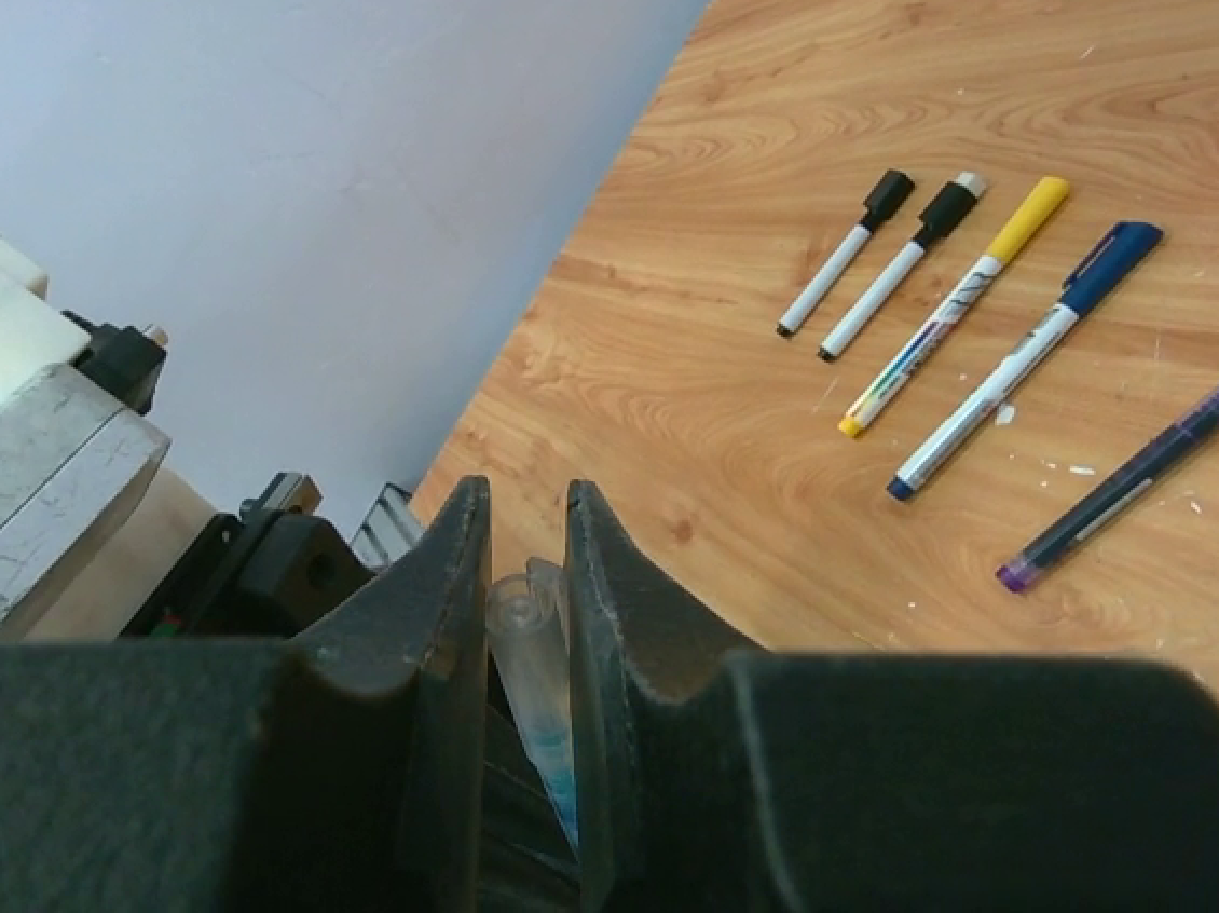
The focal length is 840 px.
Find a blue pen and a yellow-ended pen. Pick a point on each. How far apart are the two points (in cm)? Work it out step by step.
Blue pen: pixel (1127, 244), depth ≈ 31.7 cm
Yellow-ended pen: pixel (1049, 191), depth ≈ 35.9 cm
Gap across the image ≈ 3.1 cm
Depth gap = 35.9 - 31.7 = 4.2 cm
Distance = √(gap across the image² + depth gap²) = √(3.1² + 4.2²) = 5.2 cm
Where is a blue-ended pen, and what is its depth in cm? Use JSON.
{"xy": [1116, 493], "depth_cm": 28.0}
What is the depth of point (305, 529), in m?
0.178
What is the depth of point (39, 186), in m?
0.646
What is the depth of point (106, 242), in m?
0.673
